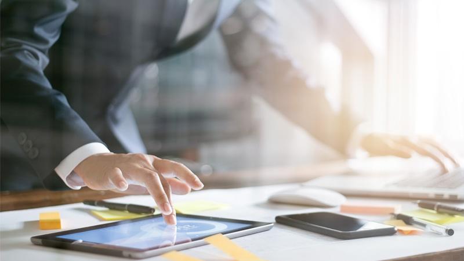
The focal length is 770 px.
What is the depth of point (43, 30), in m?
1.252
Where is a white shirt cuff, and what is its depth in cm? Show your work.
Pixel: (75, 161)
Edge pixels: (62, 180), (97, 142)
Span in pixels = √((97 - 62)² + (180 - 142)²) = 52 px
Actual span ≈ 6.9 cm
Depth = focal length × actual span / span in pixels = 770 × 6.9 / 52 = 102.2 cm
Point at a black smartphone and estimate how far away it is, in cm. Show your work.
Pixel: (336, 225)
Edge pixels: (275, 218), (395, 232)
Span in pixels = √((395 - 275)² + (232 - 218)²) = 121 px
Actual span ≈ 14.2 cm
Depth = focal length × actual span / span in pixels = 770 × 14.2 / 121 = 90.4 cm
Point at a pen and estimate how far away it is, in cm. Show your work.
Pixel: (121, 206)
Edge pixels: (82, 202), (154, 211)
Span in pixels = √((154 - 82)² + (211 - 202)²) = 73 px
Actual span ≈ 9.4 cm
Depth = focal length × actual span / span in pixels = 770 × 9.4 / 73 = 99.2 cm
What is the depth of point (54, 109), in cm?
108.3
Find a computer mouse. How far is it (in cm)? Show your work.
Pixel: (308, 196)
Edge pixels: (270, 196), (345, 198)
Span in pixels = √((345 - 270)² + (198 - 196)²) = 75 px
Actual span ≈ 10.6 cm
Depth = focal length × actual span / span in pixels = 770 × 10.6 / 75 = 108.8 cm
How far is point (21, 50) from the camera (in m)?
1.166
